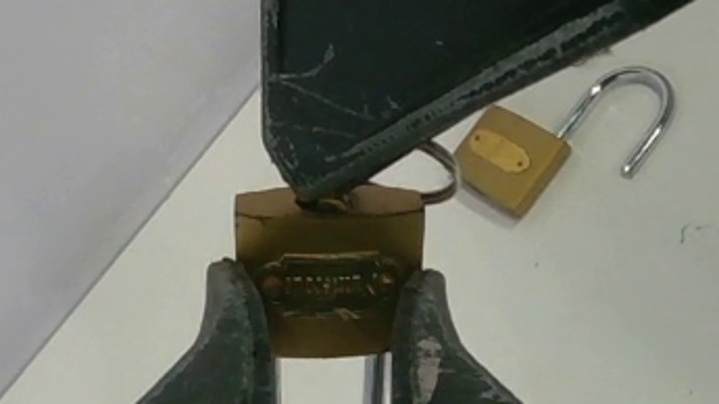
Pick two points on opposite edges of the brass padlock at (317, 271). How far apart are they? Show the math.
True size ≈ 2.6 cm
Edges: (246, 271), (415, 271)
Apparent size = 415 - 246 = 169 px
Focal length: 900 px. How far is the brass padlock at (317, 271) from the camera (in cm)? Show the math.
Depth = focal length · true size / apparent size = 900 · 2.6 / 169 = 13.8 cm
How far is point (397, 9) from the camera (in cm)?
11.0
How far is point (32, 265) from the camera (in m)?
0.766
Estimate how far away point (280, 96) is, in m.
0.130
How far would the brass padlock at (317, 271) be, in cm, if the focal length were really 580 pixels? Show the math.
Depth = focal length · true size / apparent size = 580 · 2.6 / 169 = 8.9 cm
